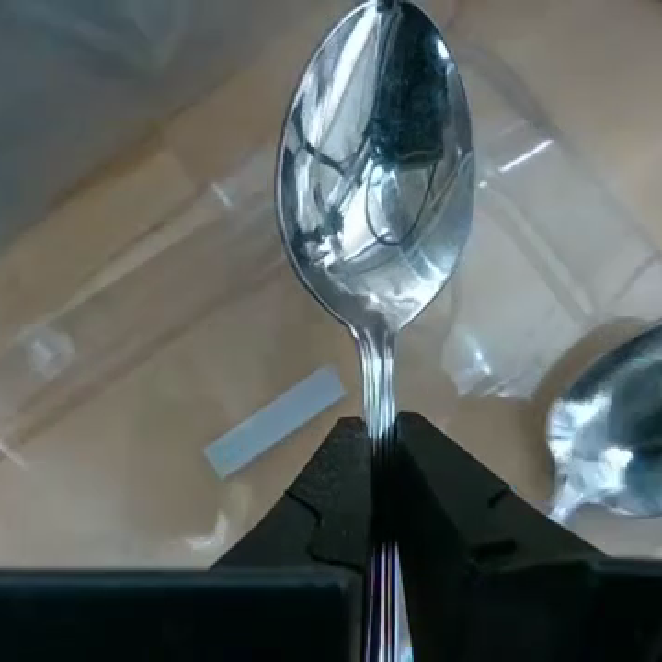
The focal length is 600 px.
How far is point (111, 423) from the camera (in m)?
0.15
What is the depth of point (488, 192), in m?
0.15
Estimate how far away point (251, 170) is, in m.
0.15
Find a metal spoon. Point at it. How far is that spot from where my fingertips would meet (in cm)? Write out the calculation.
Where the fingertips would meet: pixel (371, 441), depth ≈ 11.0 cm
Metal spoon: pixel (379, 168), depth ≈ 11.1 cm
Ahead = object depth − fingertip depth = 11.1 − 11.0 = 0.1 cm
Right of the fingertips ≈ 0.2 cm
Down from the fingertips ≈ -5.1 cm
Distance = √(ahead² + right² + down²) = √(0.1² + 0.2² + (-5.1)²) = 5.1 cm
